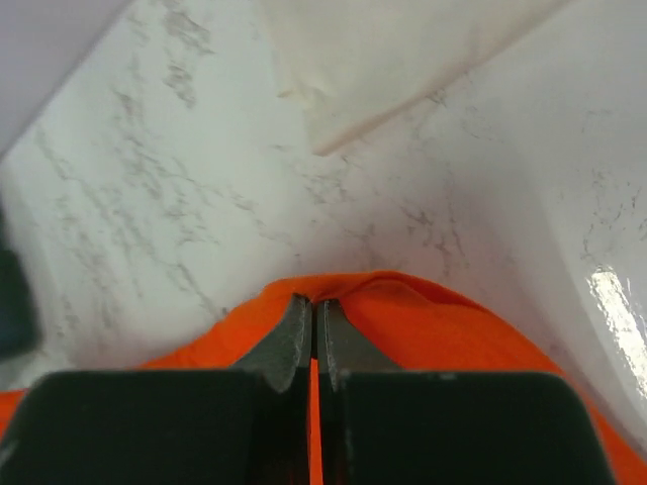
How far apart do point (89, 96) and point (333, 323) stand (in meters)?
0.454

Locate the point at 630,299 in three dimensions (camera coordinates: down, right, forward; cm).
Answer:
(2.8, 15.7, 19.8)

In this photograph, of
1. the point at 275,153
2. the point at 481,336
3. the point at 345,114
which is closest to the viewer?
the point at 481,336

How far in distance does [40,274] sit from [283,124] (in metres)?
0.425

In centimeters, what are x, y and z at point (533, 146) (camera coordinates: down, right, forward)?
(-5.4, 11.7, 21.6)

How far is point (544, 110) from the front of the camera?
8.36 inches

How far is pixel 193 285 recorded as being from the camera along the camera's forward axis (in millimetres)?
365

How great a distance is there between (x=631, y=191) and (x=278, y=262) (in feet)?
0.740

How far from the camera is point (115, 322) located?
43.4 cm

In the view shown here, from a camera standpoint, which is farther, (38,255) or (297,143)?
(38,255)

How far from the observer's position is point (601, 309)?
0.205m

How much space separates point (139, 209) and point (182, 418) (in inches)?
16.11

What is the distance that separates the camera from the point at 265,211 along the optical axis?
31.5 cm

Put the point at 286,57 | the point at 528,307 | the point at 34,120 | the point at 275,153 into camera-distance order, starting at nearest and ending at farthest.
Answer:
the point at 528,307
the point at 286,57
the point at 275,153
the point at 34,120

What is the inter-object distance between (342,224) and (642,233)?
0.555ft

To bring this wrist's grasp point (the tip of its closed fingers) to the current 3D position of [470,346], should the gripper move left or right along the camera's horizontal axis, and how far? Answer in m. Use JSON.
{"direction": "right", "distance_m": 0.076}

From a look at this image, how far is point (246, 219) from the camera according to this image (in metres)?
0.326

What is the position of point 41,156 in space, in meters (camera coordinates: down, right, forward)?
(-0.111, -0.353, 0.493)

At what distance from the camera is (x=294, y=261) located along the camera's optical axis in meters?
0.304

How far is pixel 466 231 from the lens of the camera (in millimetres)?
238

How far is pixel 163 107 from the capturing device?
37.0 centimetres

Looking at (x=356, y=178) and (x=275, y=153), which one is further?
(x=275, y=153)

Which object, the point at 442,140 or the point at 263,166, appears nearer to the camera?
the point at 442,140

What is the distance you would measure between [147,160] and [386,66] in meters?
0.259

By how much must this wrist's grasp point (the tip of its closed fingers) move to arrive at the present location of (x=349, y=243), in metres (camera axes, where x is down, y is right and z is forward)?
(-0.021, 0.021, 0.130)

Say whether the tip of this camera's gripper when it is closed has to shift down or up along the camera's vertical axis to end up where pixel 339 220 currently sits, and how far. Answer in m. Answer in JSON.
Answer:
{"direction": "up", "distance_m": 0.037}

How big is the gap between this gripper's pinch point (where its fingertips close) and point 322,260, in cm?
14.2
